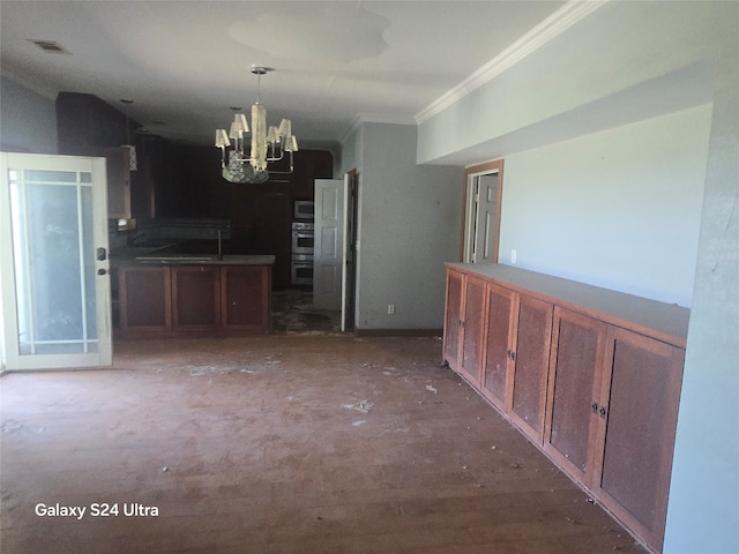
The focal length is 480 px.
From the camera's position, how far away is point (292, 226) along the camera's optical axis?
28.3 ft

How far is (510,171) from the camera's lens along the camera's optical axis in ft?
14.5

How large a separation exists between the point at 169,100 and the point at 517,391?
14.5ft

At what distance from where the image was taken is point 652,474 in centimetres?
208

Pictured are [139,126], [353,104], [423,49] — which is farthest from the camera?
[139,126]

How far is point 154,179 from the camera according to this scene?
24.7 ft

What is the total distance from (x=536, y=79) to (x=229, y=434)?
2.95 metres

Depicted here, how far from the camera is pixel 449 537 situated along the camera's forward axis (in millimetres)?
2203

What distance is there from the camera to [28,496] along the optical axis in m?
2.42

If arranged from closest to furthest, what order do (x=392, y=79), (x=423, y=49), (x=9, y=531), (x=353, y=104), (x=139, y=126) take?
(x=9, y=531), (x=423, y=49), (x=392, y=79), (x=353, y=104), (x=139, y=126)

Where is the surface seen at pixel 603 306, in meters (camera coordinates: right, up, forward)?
(1.22, -0.15, 2.52)

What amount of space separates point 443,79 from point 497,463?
2869mm

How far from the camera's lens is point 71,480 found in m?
2.56

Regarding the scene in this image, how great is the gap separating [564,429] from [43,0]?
146 inches

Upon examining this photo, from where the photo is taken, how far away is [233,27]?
2.90m

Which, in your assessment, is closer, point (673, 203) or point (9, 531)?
point (9, 531)

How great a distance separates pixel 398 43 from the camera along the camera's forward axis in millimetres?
3066

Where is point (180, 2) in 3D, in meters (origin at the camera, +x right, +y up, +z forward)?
(-1.02, 1.48, 2.60)

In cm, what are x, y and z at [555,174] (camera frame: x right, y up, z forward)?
(143, 78, 371)

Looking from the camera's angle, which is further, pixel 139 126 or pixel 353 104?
pixel 139 126

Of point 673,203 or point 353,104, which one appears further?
point 353,104

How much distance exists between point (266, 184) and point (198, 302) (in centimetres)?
362

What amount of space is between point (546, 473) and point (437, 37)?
8.73 ft
